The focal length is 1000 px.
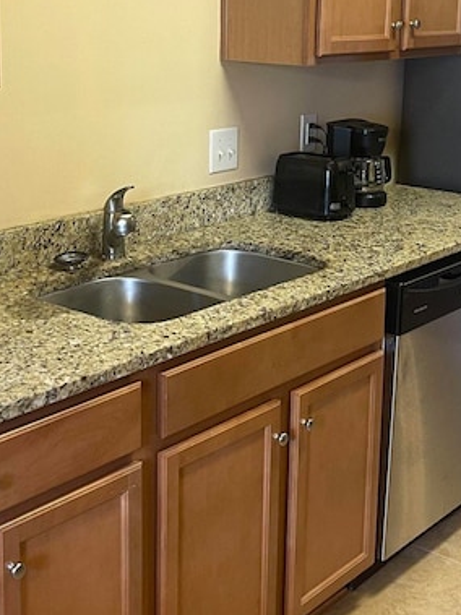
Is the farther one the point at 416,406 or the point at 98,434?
the point at 416,406

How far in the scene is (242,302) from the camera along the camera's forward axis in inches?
86.1

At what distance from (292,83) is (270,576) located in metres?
1.51

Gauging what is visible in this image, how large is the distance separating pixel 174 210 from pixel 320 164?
483mm

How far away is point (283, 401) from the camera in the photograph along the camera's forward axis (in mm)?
2278

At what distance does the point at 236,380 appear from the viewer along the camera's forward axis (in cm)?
212

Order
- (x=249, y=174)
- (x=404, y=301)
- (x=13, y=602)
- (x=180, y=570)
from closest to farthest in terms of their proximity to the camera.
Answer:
1. (x=13, y=602)
2. (x=180, y=570)
3. (x=404, y=301)
4. (x=249, y=174)

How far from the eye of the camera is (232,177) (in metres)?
2.97

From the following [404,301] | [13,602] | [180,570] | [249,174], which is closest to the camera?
[13,602]

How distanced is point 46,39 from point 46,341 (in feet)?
2.65

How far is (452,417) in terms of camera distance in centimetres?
289

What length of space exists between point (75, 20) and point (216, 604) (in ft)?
4.54

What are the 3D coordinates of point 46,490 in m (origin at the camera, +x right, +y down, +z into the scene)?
(-0.32, 0.31, 1.78)

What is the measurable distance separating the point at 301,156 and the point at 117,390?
4.43 ft

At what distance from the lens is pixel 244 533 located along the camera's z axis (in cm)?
227

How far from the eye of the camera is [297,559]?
8.03 feet

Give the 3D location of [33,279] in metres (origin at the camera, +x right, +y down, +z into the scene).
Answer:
(-0.46, -0.07, 2.34)

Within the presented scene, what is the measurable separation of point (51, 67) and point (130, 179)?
408 mm

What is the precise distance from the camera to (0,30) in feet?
7.27

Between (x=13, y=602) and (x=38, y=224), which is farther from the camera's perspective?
(x=38, y=224)

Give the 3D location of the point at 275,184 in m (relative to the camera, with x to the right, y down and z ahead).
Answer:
(0.14, -0.38, 3.04)

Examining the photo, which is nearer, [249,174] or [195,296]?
[195,296]

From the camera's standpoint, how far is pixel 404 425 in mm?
2710
